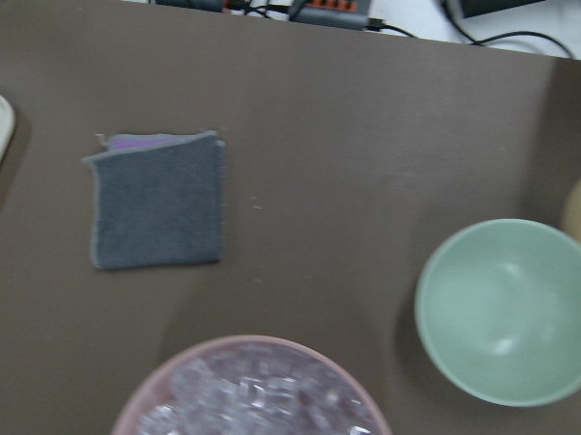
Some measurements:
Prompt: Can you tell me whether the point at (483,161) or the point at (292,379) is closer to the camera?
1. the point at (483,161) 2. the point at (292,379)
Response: 2.

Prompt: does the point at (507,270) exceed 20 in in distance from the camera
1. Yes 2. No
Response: 2.

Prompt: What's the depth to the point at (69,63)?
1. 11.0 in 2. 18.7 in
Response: 2.

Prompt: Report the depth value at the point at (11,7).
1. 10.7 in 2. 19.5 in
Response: 2.

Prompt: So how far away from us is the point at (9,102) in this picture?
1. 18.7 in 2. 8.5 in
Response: 1.

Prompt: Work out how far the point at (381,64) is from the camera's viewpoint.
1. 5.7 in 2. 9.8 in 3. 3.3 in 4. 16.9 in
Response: 4.

